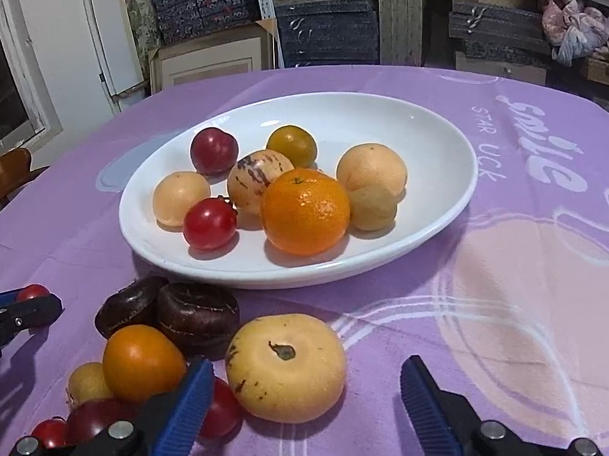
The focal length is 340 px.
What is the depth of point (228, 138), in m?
0.26
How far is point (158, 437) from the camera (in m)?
0.07
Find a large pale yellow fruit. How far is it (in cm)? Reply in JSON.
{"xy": [284, 365], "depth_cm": 11.7}
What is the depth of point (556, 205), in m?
0.21
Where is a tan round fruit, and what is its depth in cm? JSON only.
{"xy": [368, 164], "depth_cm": 20.0}
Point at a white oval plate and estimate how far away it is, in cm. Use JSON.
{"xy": [440, 156], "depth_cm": 22.9}
